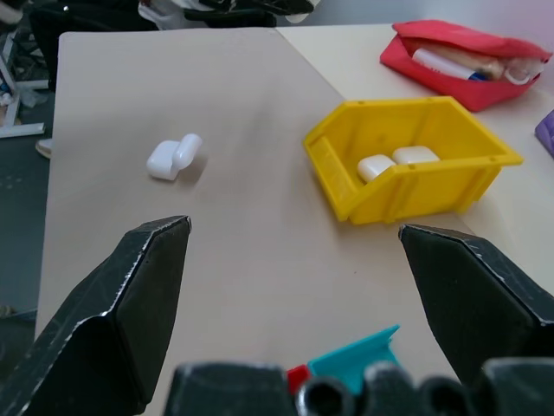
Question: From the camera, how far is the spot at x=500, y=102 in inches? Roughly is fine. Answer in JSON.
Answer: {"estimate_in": 22}

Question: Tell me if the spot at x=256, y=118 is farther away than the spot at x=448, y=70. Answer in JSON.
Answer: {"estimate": false}

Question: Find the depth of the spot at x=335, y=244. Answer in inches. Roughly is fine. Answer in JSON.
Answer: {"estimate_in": 12}

